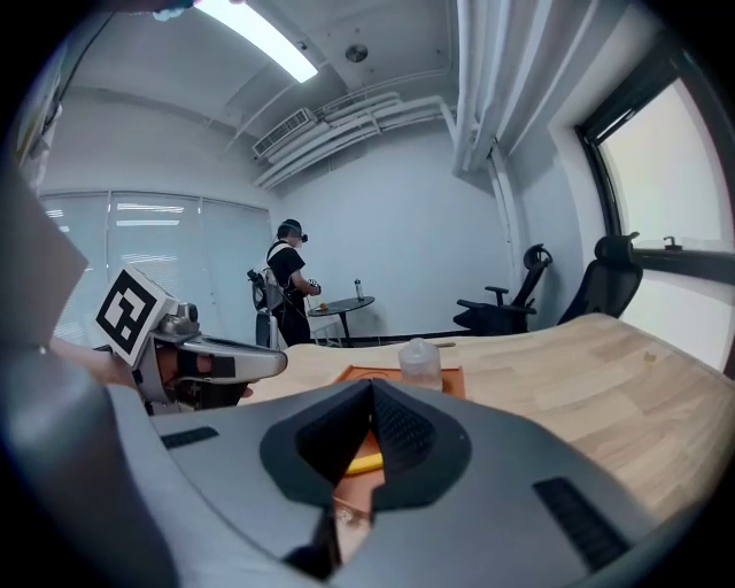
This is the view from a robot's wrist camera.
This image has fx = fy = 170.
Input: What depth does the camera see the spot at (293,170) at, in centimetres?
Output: Close to 198.3 cm.
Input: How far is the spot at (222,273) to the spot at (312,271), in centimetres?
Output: 120.8 cm or so.
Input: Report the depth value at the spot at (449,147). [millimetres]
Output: About 1577 mm from the camera.
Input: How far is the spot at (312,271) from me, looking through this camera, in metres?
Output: Depth: 2.473 m.
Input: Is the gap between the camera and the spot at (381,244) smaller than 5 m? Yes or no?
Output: yes
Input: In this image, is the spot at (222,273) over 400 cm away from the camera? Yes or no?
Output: no
